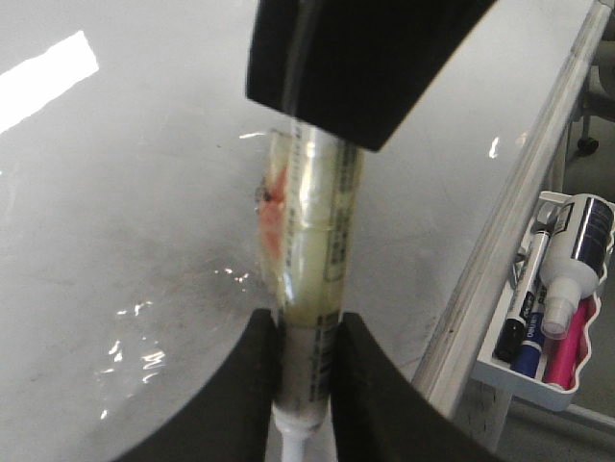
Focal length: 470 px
Question: Locate a blue-capped marker with one point.
Answer: x=528, y=353

Question: Can the camera see the small white tray right now? True or false?
Answer: true

Question: Estimate the camera's range to the white bottle at x=586, y=242. No need to be exact. Tell me briefly.
Answer: 15 inches, roughly.

Question: Need depth of the pink marker at x=570, y=339 from the camera. No need to be exact. Tell me briefly.
Answer: Approximately 14 inches.

Question: Could you estimate how far the spot at pixel x=277, y=174 is from the camera? No need to be exact. Answer in a sentence.
Answer: The camera is 4 inches from the spot at pixel x=277, y=174.

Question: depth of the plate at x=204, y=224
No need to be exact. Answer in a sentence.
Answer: This image doesn't seem to have a plate in it.

